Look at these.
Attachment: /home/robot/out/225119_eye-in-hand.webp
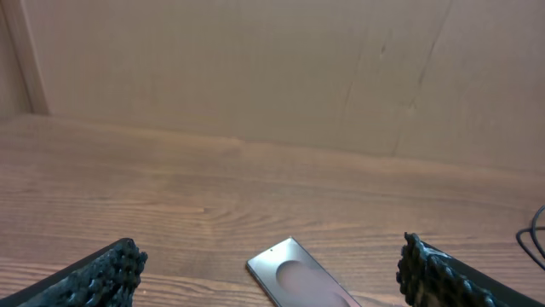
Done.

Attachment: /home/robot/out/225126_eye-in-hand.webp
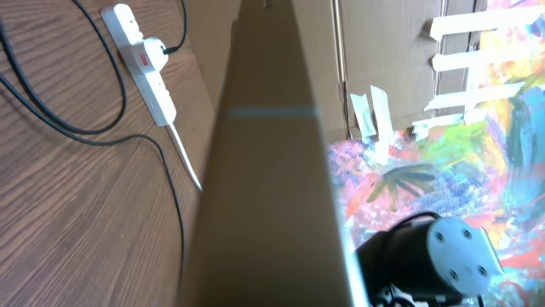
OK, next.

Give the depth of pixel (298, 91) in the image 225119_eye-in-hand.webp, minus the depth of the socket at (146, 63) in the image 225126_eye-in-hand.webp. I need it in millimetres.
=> 162
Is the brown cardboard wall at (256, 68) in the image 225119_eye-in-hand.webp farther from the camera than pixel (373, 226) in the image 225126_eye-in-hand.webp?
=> nope
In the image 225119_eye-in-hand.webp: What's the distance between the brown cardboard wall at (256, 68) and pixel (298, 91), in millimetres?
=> 102
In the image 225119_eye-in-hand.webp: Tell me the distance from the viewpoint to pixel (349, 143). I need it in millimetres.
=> 657
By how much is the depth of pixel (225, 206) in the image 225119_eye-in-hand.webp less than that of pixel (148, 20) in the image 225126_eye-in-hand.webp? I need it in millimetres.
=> 122
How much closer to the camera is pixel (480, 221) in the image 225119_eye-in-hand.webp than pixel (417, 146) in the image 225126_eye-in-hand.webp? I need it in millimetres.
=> 589
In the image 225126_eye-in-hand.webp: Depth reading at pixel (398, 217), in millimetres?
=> 1271
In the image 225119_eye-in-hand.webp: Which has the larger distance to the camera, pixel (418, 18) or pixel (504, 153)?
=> pixel (504, 153)
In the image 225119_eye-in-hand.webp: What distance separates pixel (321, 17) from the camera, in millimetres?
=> 531
